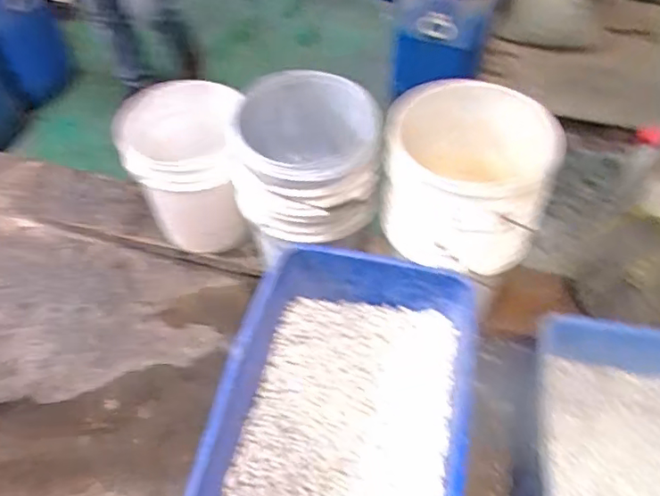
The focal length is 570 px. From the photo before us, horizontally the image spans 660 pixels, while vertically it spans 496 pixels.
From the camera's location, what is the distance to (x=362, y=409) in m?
1.290

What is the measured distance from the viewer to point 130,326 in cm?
152.0

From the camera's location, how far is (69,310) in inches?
61.00

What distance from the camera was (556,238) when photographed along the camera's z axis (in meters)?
1.871

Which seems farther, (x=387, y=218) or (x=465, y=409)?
(x=387, y=218)

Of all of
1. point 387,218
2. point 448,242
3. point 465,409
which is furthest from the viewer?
point 387,218

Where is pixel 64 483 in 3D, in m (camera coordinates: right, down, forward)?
(-0.598, 0.530, 1.292)

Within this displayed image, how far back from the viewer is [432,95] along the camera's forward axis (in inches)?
49.52

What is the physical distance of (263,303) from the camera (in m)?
1.160

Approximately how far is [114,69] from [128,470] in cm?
161.8

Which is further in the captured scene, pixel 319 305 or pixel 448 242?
pixel 319 305

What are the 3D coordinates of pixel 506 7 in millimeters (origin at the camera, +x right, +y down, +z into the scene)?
(773, -1055, 2515)

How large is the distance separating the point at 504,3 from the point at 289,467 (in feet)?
7.263

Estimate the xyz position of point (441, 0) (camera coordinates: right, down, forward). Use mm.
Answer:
(411, -908, 2102)

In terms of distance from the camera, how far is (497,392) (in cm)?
148.6

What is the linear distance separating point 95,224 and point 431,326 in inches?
40.80

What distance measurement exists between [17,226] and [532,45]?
217.5 cm

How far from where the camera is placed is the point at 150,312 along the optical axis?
1574 millimetres

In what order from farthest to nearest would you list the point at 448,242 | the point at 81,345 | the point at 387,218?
the point at 81,345 > the point at 387,218 > the point at 448,242

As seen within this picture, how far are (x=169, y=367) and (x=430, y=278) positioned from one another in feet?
2.296

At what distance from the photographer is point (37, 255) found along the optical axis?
1684 millimetres

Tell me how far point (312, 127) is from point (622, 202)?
0.822 metres

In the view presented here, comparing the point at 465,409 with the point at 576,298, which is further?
the point at 576,298
